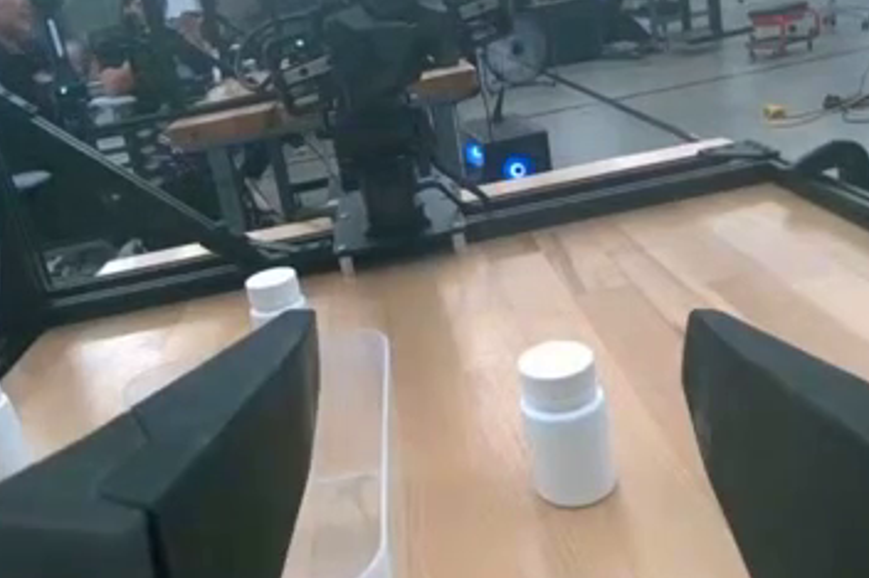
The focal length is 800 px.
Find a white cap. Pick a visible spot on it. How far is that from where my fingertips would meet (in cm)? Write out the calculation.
Where the fingertips would meet: pixel (511, 352), depth: about 10.9 cm
White cap: pixel (554, 361), depth: about 38.0 cm
Forward = object depth - fingertip depth = 38.0 - 10.9 = 27.1 cm
Right of the fingertips: about 4.7 cm
Down from the fingertips: about 5.1 cm
Distance = sqrt(forward^2 + right^2 + down^2) = sqrt(27.1^2 + 4.7^2 + 5.1^2) = 28.0 cm
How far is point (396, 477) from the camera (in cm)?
43.7
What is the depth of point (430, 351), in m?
0.57
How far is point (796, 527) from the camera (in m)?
0.08
